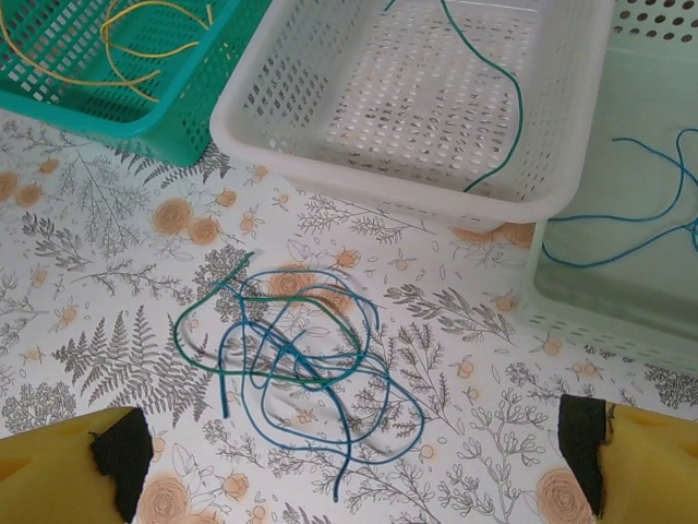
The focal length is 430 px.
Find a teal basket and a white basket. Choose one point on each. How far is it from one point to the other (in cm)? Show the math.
Teal basket: at (55, 32), depth: about 46.3 cm
White basket: at (364, 103), depth: about 43.7 cm
Gap in the image plane: about 35.1 cm
Depth gap = 46.3 - 43.7 = 2.6 cm
Distance = sqrt(gap in the image plane^2 + depth gap^2) = sqrt(35.1^2 + 2.6^2) = 35.2 cm
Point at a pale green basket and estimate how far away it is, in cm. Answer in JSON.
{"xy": [630, 306], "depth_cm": 32.9}
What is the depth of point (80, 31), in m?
0.484
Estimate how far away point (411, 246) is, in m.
0.375
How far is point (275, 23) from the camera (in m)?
0.355
